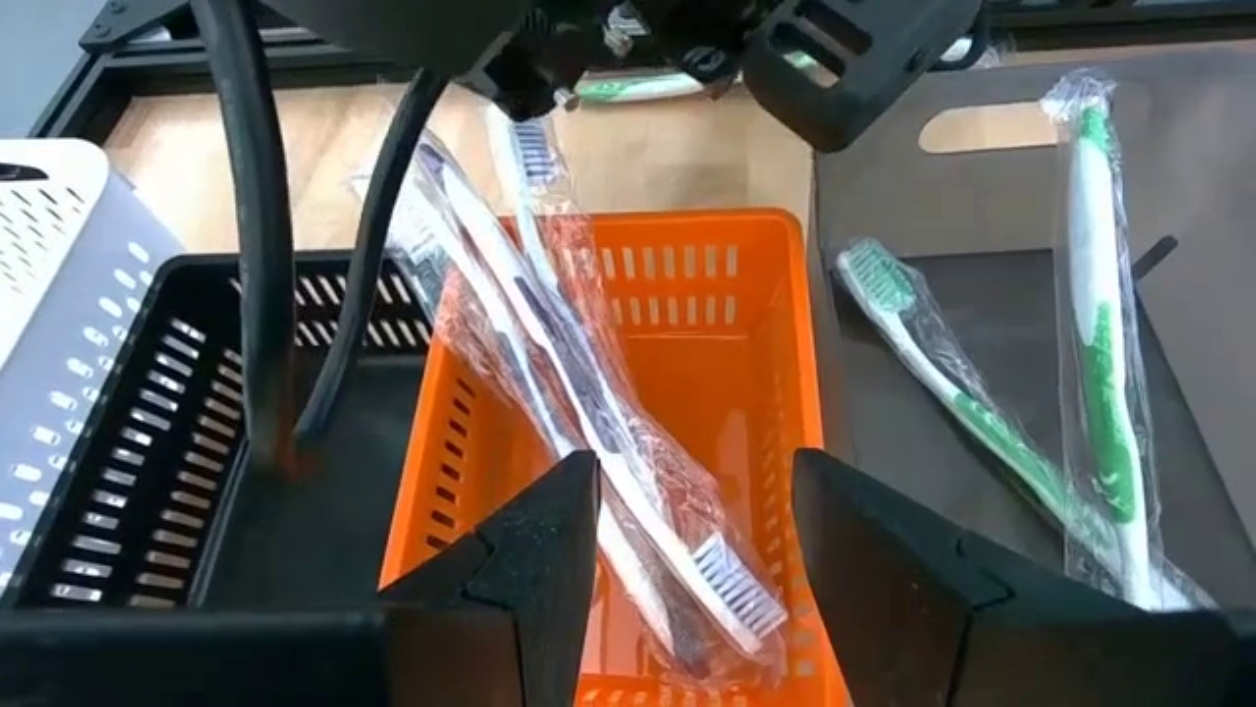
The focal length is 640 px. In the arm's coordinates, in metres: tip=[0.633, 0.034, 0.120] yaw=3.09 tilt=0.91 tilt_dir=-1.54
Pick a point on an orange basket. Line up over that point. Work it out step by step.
Orange basket: at (703, 268)
Going straight down, the gripper lands at: (699, 575)
Offset right in the picture ≈ 0.007 m
Offset up in the picture ≈ 0.098 m
Picture right, in the arm's axes = (cos(yaw), sin(yaw)) = (cos(3.09), sin(3.09)) = (-0.999, 0.052)
Picture up, in the arm's axes = (-sin(yaw), cos(yaw)) = (-0.052, -0.999)
Move = offset right * picture right + offset up * picture up = 0.007 * (-0.999, 0.052) + 0.098 * (-0.052, -0.999) = (-0.012, -0.098) m
Goal = tip + move = (0.633, 0.034) + (-0.012, -0.098) = (0.621, -0.064) m
Length of the move = sqrt((-0.012)^2 + (-0.098)^2) = 0.099 m
Lined up before moving (within 0.02 m)? 0.099 >= 0.02, so no
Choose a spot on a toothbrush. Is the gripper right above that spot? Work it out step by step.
Toothbrush: at (1092, 195)
Going straight down, the gripper lands at: (699, 575)
Offset right in the picture ≈ 0.115 m
Offset up in the picture ≈ 0.090 m
Picture right, in the arm's axes = (cos(yaw), sin(yaw)) = (cos(3.09), sin(3.09)) = (-0.999, 0.052)
Picture up, in the arm's axes = (-sin(yaw), cos(yaw)) = (-0.052, -0.999)
Move = offset right * picture right + offset up * picture up = 0.115 * (-0.999, 0.052) + 0.090 * (-0.052, -0.999) = (-0.120, -0.084) m
Goal = tip + move = (0.633, 0.034) + (-0.120, -0.084) = (0.513, -0.050) m
Length of the move = sqrt((-0.120)^2 + (-0.084)^2) = 0.146 m
Lined up (within 0.02 m)? 0.146 >= 0.02, so no
